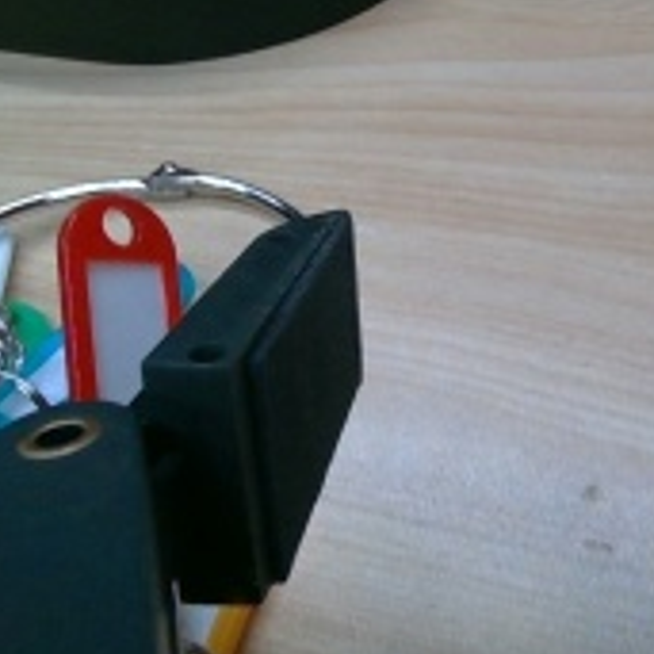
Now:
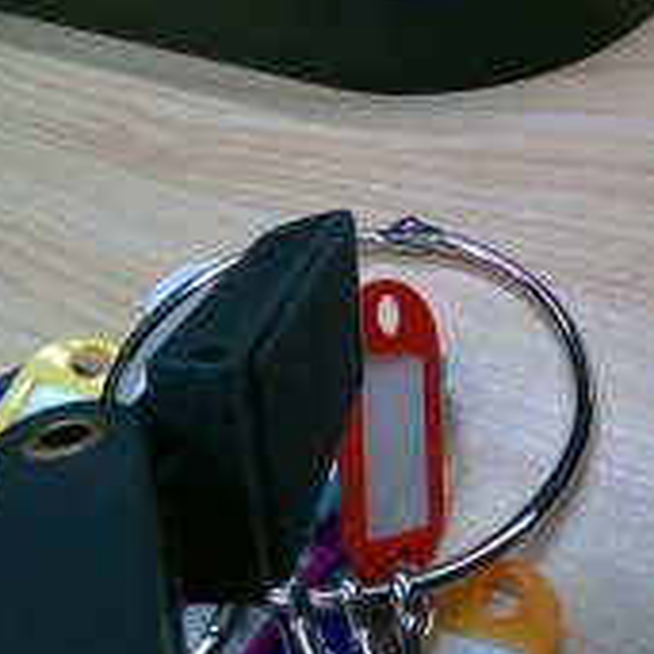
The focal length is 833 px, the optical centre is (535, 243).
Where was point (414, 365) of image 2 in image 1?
[152, 274]
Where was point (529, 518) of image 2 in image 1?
hidden
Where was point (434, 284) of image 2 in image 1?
[195, 222]
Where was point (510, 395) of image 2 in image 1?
hidden
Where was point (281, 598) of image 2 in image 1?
hidden
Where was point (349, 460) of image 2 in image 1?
[77, 356]
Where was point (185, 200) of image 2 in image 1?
out of view
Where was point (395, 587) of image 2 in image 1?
hidden
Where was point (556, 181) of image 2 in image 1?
[317, 124]
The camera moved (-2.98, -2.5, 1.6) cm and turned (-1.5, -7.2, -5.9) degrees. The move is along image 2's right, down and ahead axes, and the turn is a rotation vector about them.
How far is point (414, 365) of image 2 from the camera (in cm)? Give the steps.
Same point in image 1: (152, 274)
Lens distortion: small
Without the rotation = (152, 274) rotated by (1.5, 7.2, 5.9) degrees = (272, 219)
Shift in y = 219 − 365 = -146 px
Pixels from centre = 219 − 243 = -24 px
Depth = (focal length × move down − pixels from centre × move ahead) / shift = (833 × (-2.5) − (-24) × 1.6) / (-146) = (-2082.5 − (-38.4)) / (-146) = -2044.1 / (-146) = 14.0 cm
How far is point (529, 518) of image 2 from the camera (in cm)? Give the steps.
Same point in image 1: hidden, so can't triangulate
Depth by eye ≈ 13.2 cm
